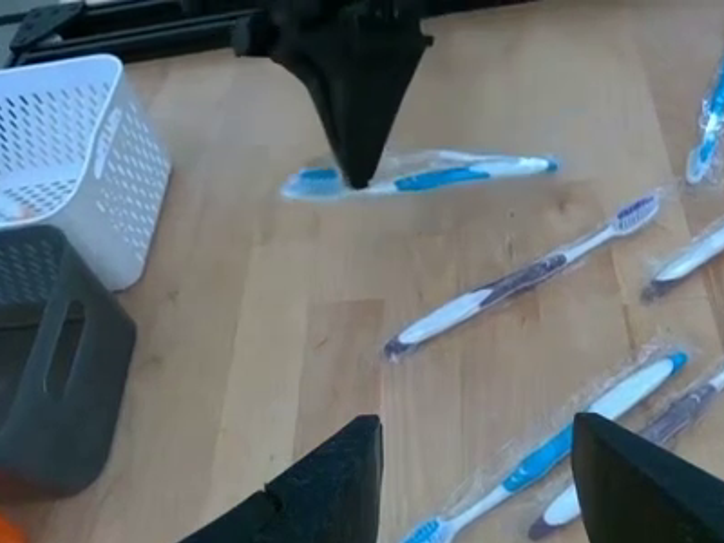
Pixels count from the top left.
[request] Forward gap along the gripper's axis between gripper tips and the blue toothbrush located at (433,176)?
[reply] That'd be 0.302 metres.
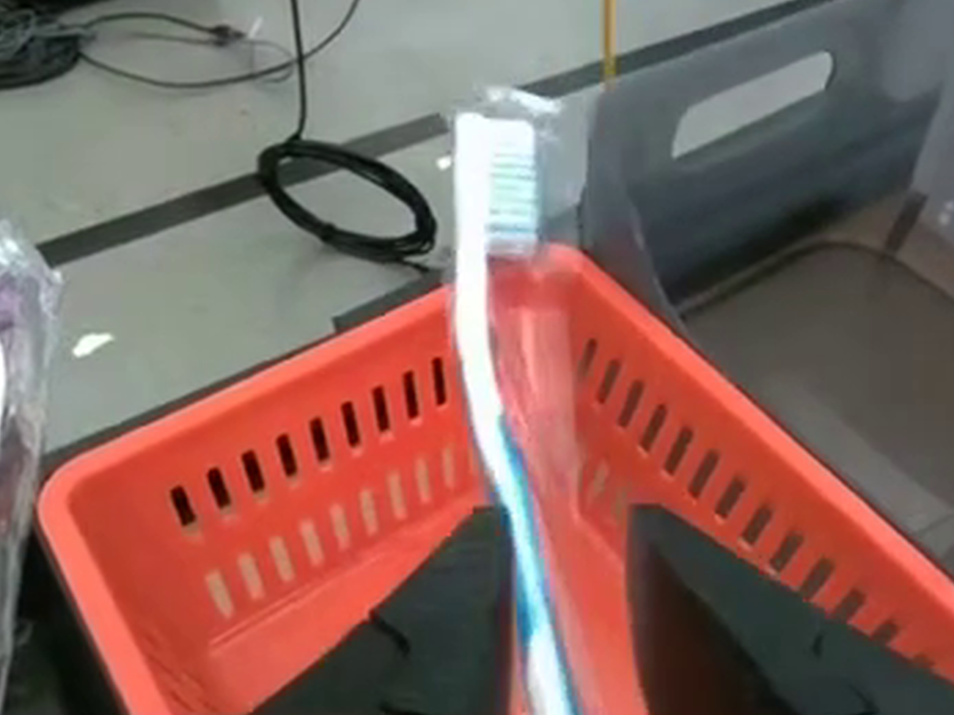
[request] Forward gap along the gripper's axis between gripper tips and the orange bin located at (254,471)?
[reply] That'd be 0.057 metres.
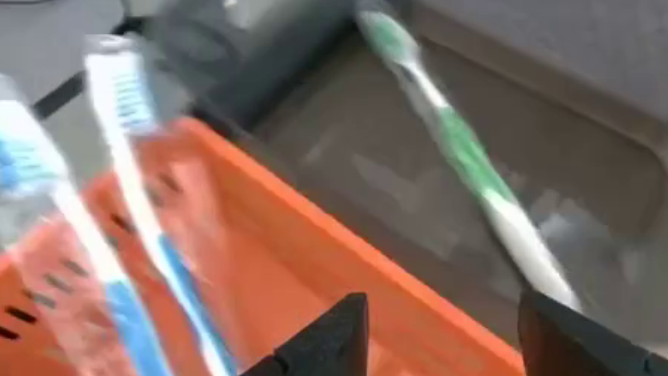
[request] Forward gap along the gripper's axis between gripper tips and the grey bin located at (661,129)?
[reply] That'd be 0.131 metres.
